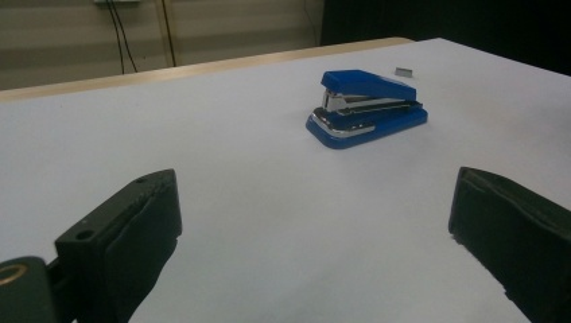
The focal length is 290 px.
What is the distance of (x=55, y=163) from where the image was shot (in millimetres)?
239

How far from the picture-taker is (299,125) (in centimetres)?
30.6

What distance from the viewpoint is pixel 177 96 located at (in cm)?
34.4

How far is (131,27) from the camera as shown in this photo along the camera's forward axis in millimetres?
1242

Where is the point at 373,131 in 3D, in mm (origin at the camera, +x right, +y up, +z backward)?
(86, 30, -285)

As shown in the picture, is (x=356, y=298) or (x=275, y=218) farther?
(x=275, y=218)

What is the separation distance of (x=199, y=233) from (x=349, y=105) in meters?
0.179

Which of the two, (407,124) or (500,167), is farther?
(407,124)

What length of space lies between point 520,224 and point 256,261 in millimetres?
140

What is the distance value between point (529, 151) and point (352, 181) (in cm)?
19.8

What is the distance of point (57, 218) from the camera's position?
0.637 feet

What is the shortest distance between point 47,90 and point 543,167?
1.880ft

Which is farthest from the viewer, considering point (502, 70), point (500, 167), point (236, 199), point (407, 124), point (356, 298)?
point (502, 70)

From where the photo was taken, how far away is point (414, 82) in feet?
1.359

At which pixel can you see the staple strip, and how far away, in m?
[406,72], 0.428 m

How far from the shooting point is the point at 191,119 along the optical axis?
30.4 centimetres

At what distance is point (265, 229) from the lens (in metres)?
0.196

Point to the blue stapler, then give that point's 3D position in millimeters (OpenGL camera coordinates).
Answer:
(366, 106), at (80, 54, -289)

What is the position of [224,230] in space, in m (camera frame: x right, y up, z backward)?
(-0.041, -0.046, -0.194)
